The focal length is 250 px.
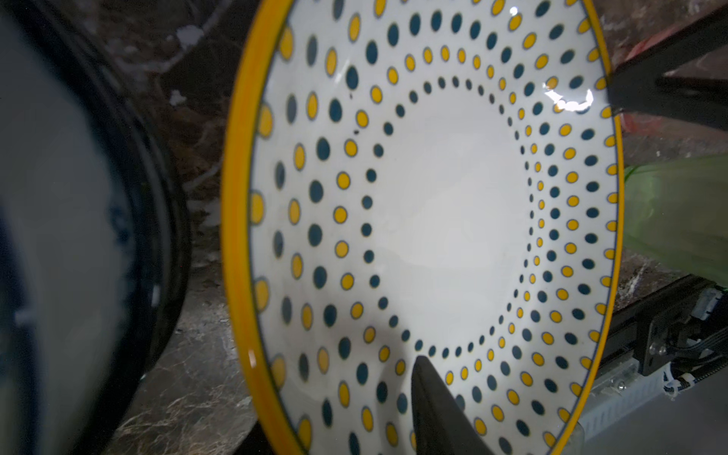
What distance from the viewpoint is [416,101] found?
112 millimetres

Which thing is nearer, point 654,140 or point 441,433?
point 441,433

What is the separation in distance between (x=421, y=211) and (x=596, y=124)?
0.109 metres

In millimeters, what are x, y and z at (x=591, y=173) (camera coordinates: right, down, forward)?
(131, -29, 144)

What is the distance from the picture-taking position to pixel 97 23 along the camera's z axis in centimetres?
9.3

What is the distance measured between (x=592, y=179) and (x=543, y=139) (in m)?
0.035

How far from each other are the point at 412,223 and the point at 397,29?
73mm

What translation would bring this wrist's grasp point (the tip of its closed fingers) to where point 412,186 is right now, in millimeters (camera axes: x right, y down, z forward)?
(25, -69, 23)

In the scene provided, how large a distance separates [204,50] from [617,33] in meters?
0.255

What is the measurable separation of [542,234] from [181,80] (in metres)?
0.201

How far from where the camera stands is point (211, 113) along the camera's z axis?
109 millimetres

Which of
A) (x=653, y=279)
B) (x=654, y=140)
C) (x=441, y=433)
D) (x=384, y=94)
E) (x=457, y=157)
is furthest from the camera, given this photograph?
(x=653, y=279)

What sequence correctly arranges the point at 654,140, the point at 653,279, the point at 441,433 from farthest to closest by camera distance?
the point at 653,279, the point at 654,140, the point at 441,433

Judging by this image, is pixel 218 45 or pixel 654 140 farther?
pixel 654 140

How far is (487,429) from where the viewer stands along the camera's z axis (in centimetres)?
13.5

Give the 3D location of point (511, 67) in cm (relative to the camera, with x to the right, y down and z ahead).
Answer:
(7.6, -7.6, 12.9)

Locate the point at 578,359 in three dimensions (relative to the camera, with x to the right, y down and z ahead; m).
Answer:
(0.120, 0.068, 0.141)

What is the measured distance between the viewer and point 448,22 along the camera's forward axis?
0.108m

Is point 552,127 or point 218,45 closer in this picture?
point 218,45

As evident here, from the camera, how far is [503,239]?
0.151 meters

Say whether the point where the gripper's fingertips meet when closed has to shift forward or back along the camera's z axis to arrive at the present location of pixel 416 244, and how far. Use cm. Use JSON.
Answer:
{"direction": "forward", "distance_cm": 2.8}

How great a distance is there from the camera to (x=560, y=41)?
12.3 cm

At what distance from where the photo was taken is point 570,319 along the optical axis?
146 millimetres

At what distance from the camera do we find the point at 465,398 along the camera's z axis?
0.464 ft

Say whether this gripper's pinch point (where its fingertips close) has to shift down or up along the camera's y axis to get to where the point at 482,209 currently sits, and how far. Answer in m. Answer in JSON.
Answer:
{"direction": "up", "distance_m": 0.061}

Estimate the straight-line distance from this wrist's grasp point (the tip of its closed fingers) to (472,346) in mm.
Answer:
85
